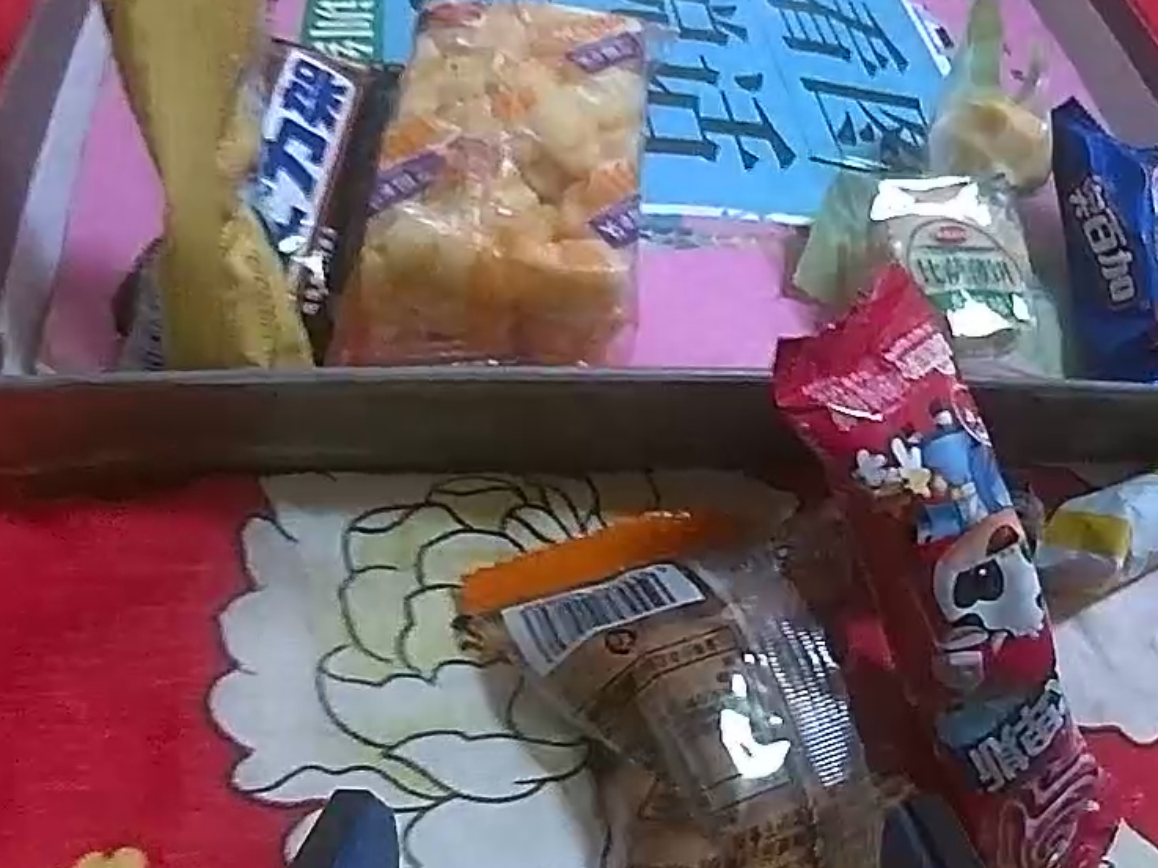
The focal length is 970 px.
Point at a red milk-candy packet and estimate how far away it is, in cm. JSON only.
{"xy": [872, 395], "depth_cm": 13.9}
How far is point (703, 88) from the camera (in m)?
0.217
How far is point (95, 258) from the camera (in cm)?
15.8
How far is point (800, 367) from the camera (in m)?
0.136
